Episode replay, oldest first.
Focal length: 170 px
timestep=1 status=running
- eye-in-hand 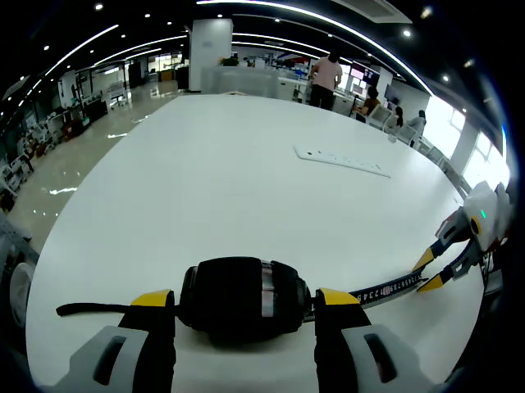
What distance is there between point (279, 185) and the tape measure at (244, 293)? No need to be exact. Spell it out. Twenty-one centimetres.
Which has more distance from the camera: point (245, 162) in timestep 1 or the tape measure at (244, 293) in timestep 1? Point (245, 162) in timestep 1.
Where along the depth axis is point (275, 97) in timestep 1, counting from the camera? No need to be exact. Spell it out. Eighty-three centimetres.
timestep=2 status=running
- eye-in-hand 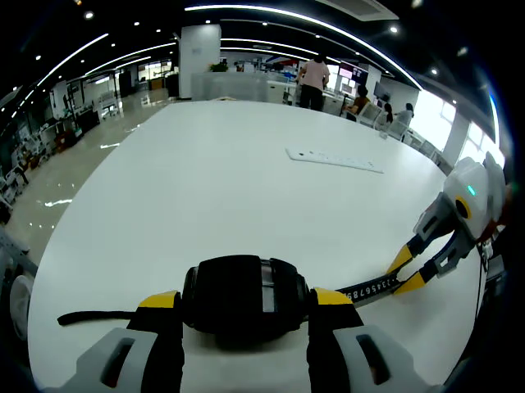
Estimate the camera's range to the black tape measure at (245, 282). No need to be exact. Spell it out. Eight centimetres.
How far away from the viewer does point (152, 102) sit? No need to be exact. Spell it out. Three hundred seventy-four centimetres.
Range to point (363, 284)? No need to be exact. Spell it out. Fifteen centimetres.
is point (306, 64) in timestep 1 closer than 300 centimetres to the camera No.
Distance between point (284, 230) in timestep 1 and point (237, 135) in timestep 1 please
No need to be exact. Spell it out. Twenty-seven centimetres.
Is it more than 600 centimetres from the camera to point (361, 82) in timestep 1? No.
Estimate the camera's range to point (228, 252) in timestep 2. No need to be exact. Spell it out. Eighteen centimetres.
